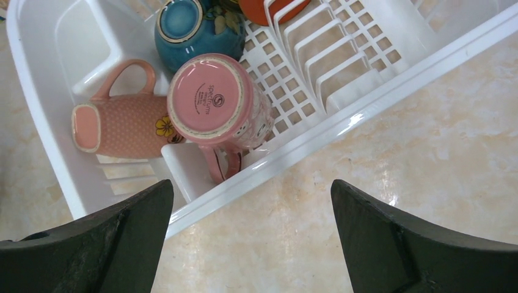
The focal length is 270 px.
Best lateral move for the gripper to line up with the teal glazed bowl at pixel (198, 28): left.
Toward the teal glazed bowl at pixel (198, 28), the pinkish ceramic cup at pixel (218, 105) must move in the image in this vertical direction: up.
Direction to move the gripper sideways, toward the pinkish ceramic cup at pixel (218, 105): left.
